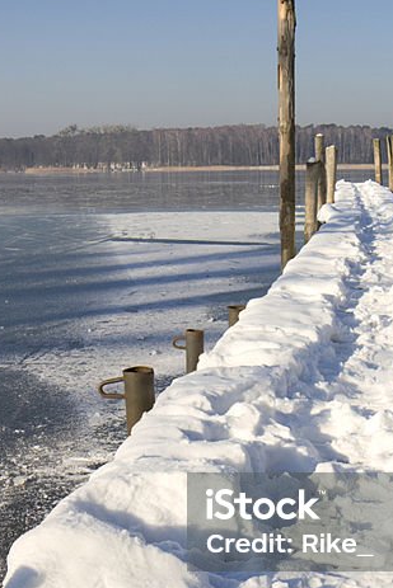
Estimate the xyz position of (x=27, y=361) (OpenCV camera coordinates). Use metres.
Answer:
(-1.58, 0.64, 8.90)

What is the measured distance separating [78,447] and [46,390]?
5.40 ft

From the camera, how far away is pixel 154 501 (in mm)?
3490

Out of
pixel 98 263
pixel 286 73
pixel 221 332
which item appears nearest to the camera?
pixel 221 332

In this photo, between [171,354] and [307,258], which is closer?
[171,354]

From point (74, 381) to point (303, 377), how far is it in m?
2.90

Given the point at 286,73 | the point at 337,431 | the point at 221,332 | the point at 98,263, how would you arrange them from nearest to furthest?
the point at 337,431
the point at 221,332
the point at 286,73
the point at 98,263

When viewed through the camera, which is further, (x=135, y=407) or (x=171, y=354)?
(x=171, y=354)

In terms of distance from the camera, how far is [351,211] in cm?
2234

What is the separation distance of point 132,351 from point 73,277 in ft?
19.1

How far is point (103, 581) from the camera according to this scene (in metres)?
2.98

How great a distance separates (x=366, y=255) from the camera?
1281 centimetres

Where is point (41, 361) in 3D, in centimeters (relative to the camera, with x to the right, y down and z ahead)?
(-145, 64, 888)

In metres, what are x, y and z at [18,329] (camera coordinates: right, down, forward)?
(-1.97, 0.40, 10.53)

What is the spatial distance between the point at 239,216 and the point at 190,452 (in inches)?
1021

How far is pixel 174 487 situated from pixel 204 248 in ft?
51.7

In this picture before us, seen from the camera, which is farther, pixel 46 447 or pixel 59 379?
pixel 59 379

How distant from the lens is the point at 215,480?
363 cm

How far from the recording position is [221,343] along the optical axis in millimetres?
6091

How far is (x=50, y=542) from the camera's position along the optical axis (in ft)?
10.2

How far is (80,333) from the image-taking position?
10.2 metres

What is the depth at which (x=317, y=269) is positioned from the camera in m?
10.0

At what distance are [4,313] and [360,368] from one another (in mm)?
6557
